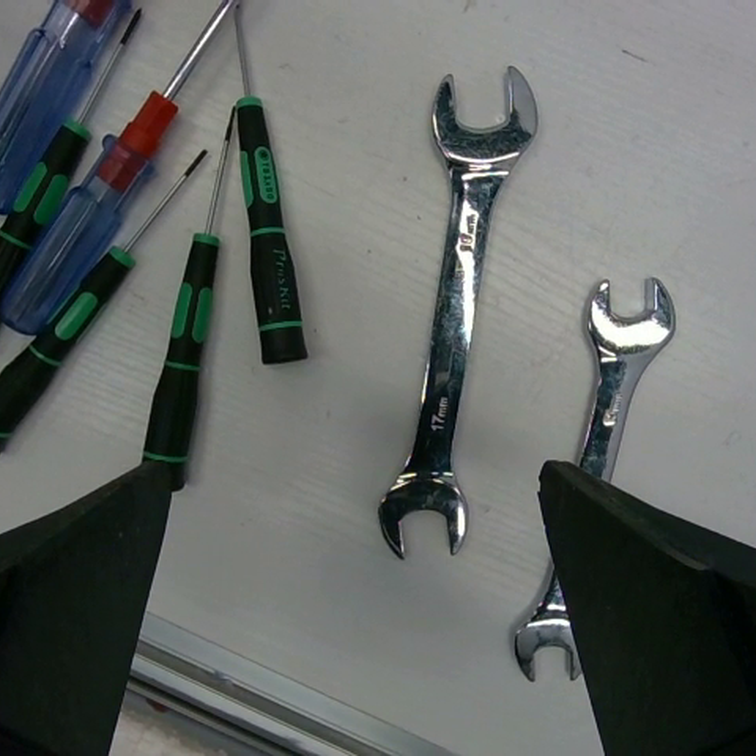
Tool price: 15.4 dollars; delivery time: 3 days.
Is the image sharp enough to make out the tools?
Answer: Yes, the tools are clear enough to make out easily.
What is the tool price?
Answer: The tool price is 15.4 dollars.
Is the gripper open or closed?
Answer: Open
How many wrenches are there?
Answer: Two wrenches
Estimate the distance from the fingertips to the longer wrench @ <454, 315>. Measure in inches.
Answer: About 4.0 inches.
